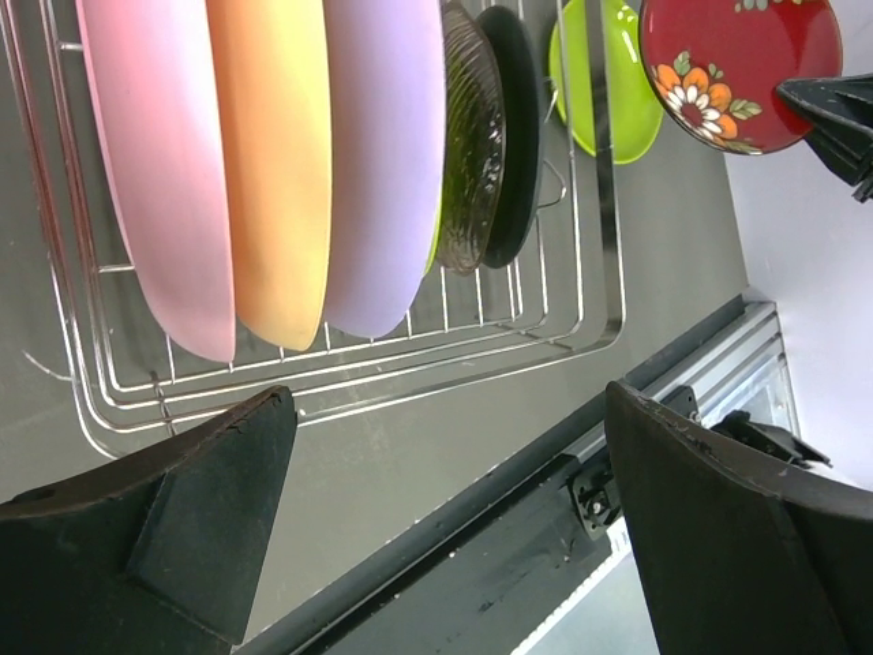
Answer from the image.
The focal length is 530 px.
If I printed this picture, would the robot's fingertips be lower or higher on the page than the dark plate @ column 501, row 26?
Lower
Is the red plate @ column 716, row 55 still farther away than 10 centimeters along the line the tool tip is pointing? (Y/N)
Y
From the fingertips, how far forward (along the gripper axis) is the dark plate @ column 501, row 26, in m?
0.217 meters
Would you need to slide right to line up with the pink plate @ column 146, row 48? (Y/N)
N
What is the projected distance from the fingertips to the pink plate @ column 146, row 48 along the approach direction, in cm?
5.1 centimeters
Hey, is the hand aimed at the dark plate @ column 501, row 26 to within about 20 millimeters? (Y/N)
N
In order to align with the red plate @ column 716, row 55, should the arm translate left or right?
Right
